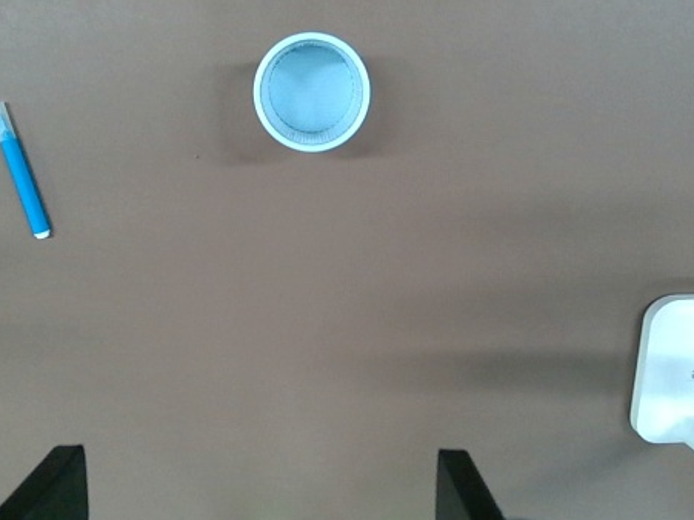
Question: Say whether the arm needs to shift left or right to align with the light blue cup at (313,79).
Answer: right

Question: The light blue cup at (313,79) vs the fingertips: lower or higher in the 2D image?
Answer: higher

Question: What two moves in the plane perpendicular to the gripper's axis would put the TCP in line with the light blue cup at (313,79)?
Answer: 1.9 cm to the right; 16.8 cm up

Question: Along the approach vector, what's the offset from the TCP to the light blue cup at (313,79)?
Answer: 40.3 cm

